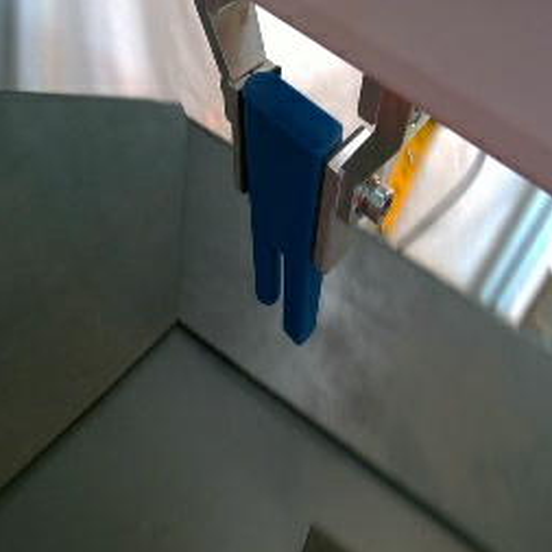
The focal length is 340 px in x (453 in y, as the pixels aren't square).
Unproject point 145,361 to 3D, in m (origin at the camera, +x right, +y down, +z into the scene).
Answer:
(-0.143, 0.070, 0.368)

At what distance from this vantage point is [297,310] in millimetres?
159

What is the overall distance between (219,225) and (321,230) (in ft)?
1.153

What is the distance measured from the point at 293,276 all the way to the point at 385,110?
0.067 metres

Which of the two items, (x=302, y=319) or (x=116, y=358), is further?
(x=116, y=358)

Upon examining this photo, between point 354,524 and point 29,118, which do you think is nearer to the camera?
point 29,118

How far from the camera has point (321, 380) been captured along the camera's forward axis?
0.406 m

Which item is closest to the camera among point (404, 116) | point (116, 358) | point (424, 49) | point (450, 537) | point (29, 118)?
point (424, 49)

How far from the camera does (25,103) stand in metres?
0.284

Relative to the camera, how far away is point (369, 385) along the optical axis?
408mm

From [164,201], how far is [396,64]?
0.394m

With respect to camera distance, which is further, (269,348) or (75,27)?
(75,27)

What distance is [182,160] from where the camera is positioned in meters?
0.474

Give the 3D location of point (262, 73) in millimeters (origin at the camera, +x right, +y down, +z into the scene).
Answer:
(-5, -56, 125)

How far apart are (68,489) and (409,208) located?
50.7 centimetres

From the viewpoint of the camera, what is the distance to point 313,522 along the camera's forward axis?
317 millimetres

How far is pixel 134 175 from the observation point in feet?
1.266

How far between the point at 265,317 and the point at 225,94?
31.0 cm

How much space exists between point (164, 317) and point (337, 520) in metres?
0.247

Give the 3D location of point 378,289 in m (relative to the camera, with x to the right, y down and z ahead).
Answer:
(0.132, 0.013, 0.442)

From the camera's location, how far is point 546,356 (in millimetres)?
431

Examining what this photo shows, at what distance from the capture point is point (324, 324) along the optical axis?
425 mm

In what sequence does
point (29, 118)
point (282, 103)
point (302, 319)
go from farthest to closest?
point (29, 118) → point (302, 319) → point (282, 103)
